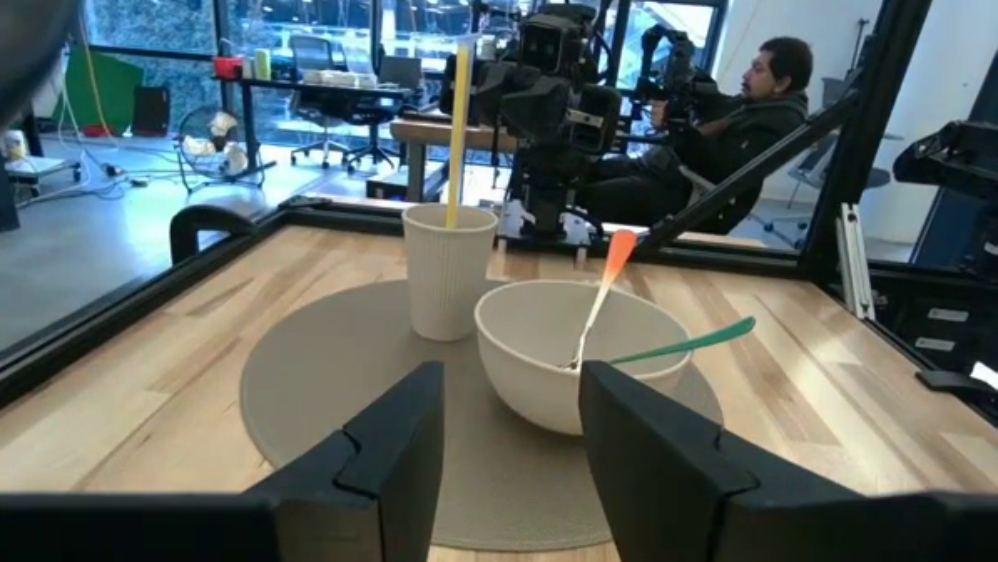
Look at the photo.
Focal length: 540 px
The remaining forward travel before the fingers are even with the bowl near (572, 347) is 0.31 m.
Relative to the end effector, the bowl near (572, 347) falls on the right.
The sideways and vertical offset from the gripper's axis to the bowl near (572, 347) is 0.08 m right and 0.14 m down.
